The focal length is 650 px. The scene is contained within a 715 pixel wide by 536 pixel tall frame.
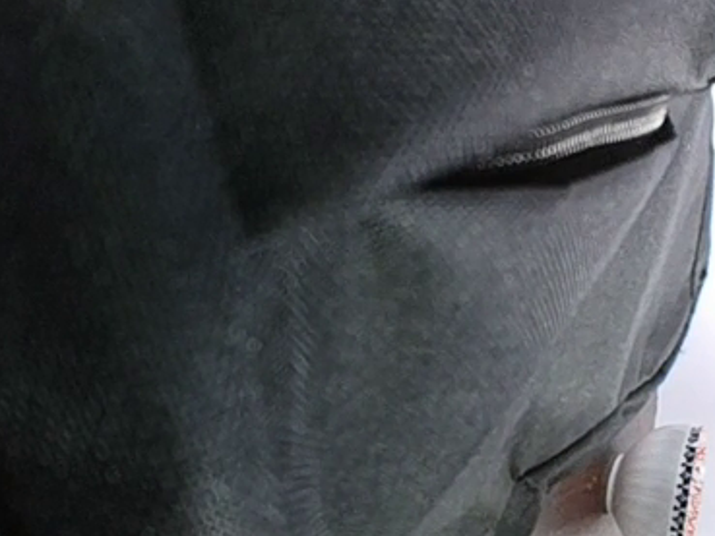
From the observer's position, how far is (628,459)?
0.50 meters

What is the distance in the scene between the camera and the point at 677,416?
690 millimetres

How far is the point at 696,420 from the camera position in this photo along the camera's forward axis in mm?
675

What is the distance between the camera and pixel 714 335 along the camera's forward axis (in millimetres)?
678
